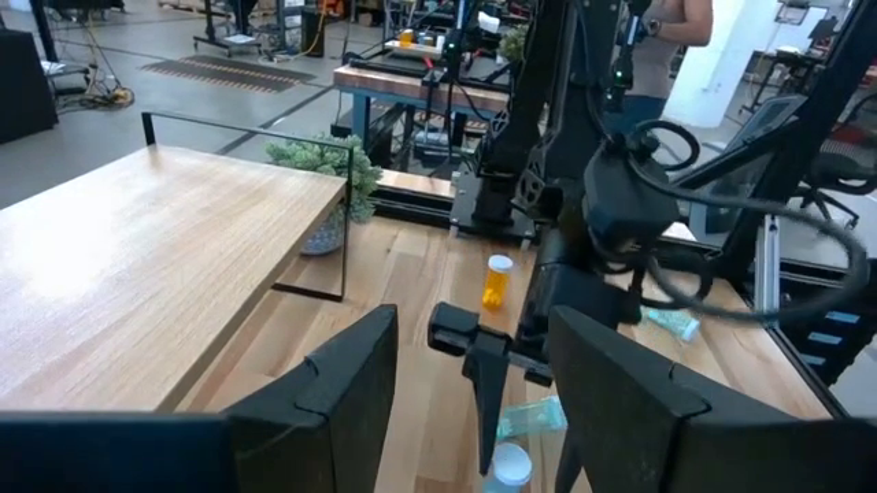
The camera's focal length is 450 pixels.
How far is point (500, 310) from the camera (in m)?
0.523
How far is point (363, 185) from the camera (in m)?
0.537
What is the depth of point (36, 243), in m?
0.274
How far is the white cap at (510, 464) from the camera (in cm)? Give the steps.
Real span ≈ 2.5 cm
Endpoints: (492, 464), (530, 464)
Apparent span = 530 − 492 = 38 px
Distance = focal length × real span ÷ apparent span = 450 × 2.5 ÷ 38 = 29.6 cm
